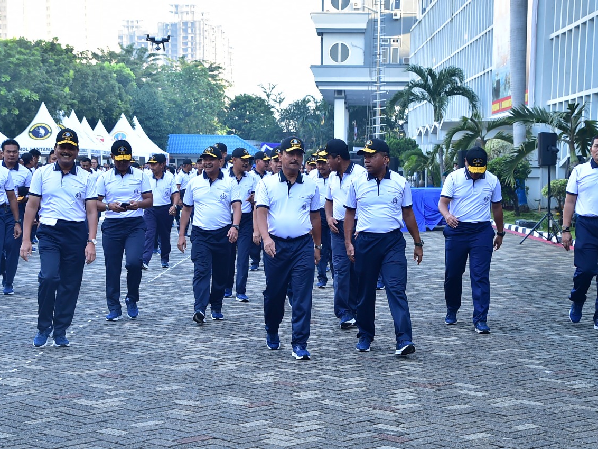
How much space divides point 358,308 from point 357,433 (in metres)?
2.64

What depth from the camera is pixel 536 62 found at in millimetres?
32986

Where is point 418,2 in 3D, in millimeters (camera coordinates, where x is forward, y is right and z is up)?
(66486, 9530, 17748)

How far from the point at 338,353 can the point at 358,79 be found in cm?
5897

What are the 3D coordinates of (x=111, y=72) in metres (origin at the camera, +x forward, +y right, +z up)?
(62.09, -13.95, 11.29)

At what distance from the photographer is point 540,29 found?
108 ft

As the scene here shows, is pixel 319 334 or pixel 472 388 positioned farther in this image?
pixel 319 334

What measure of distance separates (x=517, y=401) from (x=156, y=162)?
992cm

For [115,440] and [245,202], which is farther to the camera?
[245,202]

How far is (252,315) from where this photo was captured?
9.95 m

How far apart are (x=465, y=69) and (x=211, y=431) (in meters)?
43.8

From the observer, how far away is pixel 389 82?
6576 centimetres

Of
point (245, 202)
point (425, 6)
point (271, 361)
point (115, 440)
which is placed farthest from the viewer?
point (425, 6)

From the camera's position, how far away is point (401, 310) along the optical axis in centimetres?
748

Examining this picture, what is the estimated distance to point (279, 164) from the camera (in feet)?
37.9

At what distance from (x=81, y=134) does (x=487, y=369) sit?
103 feet

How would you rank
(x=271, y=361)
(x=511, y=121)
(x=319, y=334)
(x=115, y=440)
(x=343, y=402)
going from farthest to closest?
(x=511, y=121) > (x=319, y=334) > (x=271, y=361) > (x=343, y=402) > (x=115, y=440)

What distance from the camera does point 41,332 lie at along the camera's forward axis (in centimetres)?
799

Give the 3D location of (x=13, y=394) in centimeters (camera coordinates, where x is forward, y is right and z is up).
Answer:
(618, -212, -126)

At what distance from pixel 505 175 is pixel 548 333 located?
14.6 m

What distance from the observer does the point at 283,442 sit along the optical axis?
16.5 feet

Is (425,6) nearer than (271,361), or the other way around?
(271,361)

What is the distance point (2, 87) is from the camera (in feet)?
154
